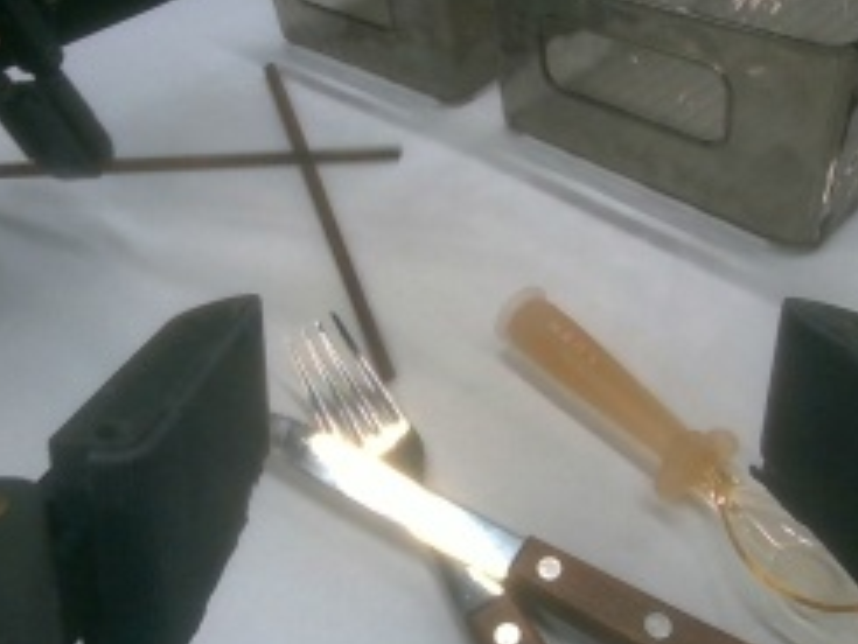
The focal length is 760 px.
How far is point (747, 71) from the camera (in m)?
0.230
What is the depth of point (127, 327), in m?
0.292
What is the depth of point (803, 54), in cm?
21.4
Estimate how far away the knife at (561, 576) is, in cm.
18.0
